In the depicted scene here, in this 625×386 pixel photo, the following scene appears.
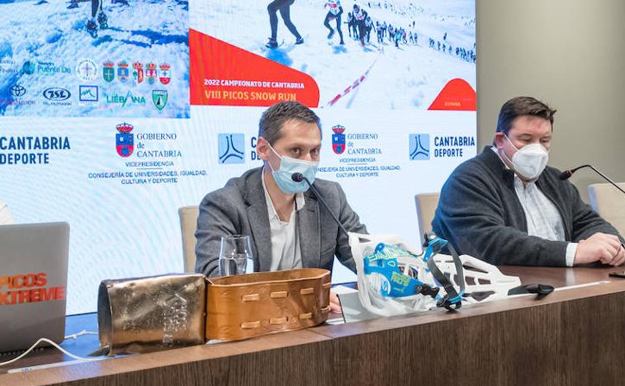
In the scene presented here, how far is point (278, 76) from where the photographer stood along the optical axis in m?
3.95

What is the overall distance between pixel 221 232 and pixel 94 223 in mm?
1484

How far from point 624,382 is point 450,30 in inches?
124

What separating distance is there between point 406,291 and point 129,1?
2.61 metres

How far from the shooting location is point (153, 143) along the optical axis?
142 inches

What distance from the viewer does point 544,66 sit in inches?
192

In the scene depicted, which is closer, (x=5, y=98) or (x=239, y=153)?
(x=5, y=98)

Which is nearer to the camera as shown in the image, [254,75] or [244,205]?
[244,205]

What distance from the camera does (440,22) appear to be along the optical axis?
443cm

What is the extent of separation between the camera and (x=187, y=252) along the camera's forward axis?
8.39 feet

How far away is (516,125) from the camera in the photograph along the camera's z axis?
2.64m

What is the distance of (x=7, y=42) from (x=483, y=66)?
2.76m

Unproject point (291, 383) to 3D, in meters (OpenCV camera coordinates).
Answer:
(-0.03, 0.29, 1.16)

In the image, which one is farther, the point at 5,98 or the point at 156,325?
the point at 5,98

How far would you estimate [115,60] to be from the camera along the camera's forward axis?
3498 millimetres

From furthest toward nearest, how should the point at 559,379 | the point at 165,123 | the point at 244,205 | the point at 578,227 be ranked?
the point at 165,123 → the point at 578,227 → the point at 244,205 → the point at 559,379

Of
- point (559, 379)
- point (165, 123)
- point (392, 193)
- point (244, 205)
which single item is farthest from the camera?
point (392, 193)

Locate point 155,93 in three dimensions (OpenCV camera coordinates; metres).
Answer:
(-0.75, -0.48, 3.60)

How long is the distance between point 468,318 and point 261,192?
3.43 ft

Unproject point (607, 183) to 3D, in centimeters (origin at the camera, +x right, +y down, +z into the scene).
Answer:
(167, -5, 432)

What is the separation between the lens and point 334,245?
7.77 feet

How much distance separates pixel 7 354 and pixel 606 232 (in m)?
2.13

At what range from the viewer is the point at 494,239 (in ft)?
8.14
